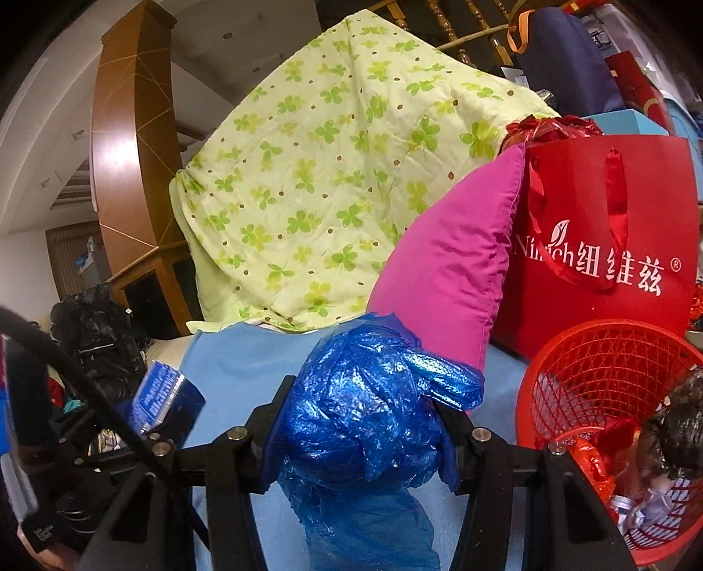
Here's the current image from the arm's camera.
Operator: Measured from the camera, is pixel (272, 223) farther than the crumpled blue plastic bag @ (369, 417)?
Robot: yep
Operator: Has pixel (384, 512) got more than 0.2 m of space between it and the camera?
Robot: nope
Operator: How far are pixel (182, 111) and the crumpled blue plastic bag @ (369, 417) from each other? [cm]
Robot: Measured in 3D, the distance from pixel (182, 111) to the crumpled blue plastic bag @ (369, 417) is 374.5 cm.
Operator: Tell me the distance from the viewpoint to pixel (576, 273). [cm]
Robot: The camera is separated from pixel (576, 273) by 24.9 cm.
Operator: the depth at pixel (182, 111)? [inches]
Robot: Pixel (182, 111) lies at roughly 81.0 in from the camera.
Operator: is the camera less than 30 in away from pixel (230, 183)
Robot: nope
